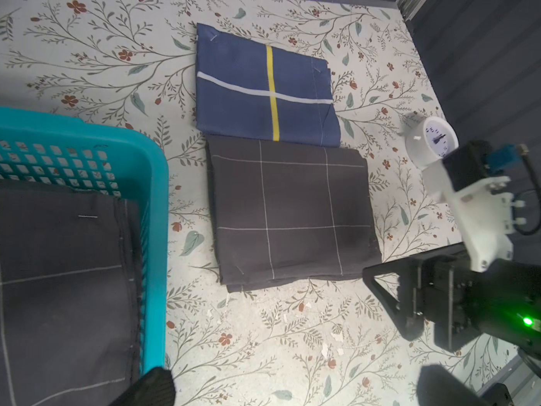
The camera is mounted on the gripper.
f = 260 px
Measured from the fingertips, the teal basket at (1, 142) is 27 centimeters away.
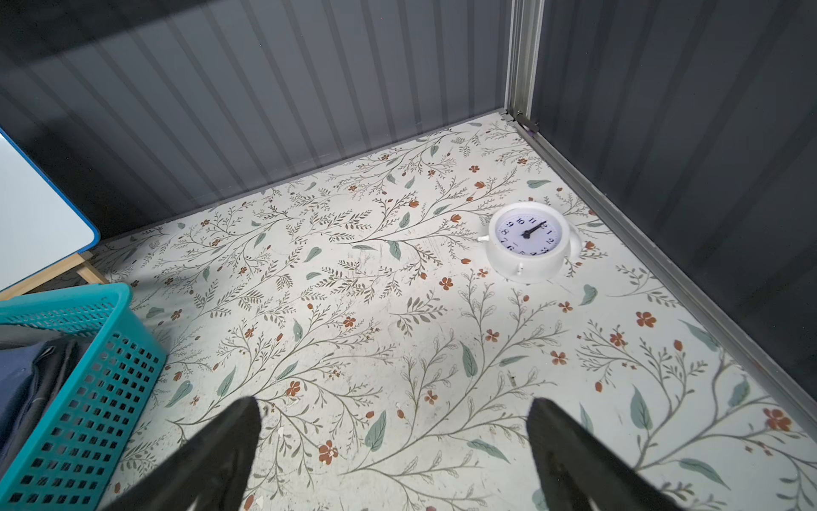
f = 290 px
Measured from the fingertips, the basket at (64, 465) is 37 centimeters away.
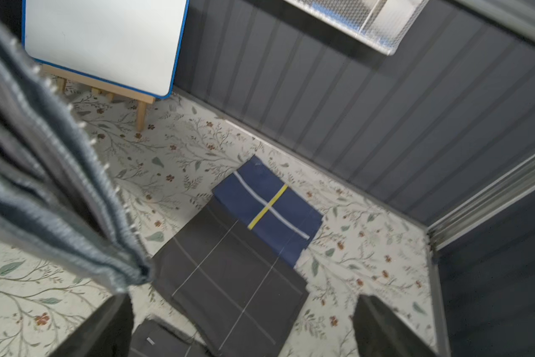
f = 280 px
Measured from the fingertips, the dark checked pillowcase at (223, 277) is 41 centimeters away.
